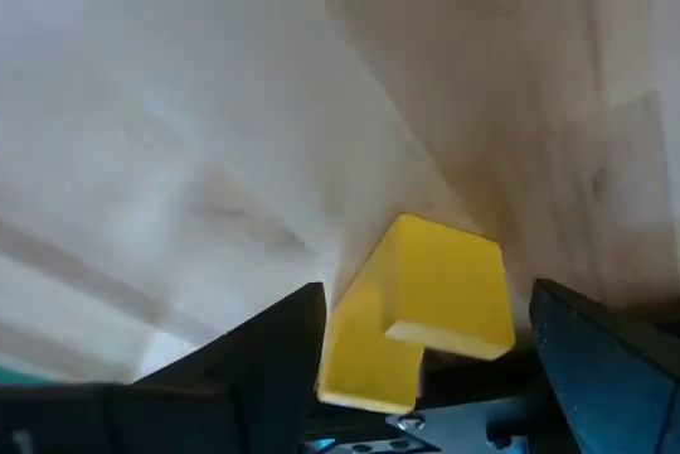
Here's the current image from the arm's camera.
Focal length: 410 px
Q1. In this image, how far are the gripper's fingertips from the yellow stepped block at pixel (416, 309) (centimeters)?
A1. 2.1 centimeters

